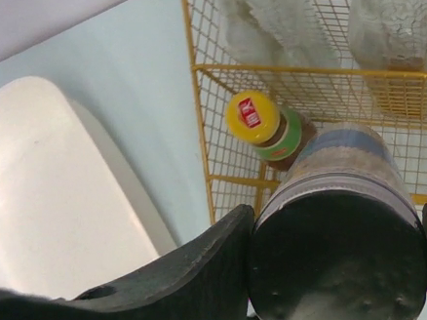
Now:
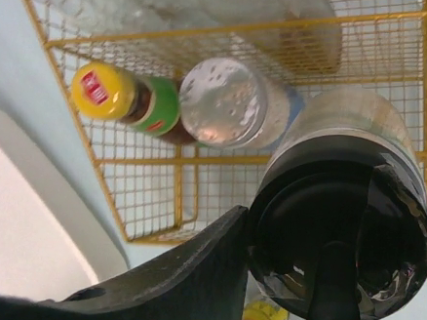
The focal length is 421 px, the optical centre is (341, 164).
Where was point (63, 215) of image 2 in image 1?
[145, 221]
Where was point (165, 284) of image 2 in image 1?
on the gripper
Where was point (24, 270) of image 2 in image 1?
[89, 270]
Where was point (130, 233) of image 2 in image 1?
hidden
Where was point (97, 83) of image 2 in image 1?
[252, 109]
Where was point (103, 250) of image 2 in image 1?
hidden
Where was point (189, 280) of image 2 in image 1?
on the gripper
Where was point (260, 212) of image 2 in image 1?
moved
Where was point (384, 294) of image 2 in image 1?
moved
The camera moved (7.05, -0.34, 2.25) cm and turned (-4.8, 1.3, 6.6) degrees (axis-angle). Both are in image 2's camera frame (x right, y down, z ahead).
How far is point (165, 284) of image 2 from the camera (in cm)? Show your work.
Same point in image 1: it moves with the camera, so can't triangulate
Depth by eye ≈ 7.8 cm
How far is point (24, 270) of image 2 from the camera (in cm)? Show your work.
Same point in image 1: (89, 270)
Lens distortion: too large to triangulate
Depth by eye ≈ 50.3 cm
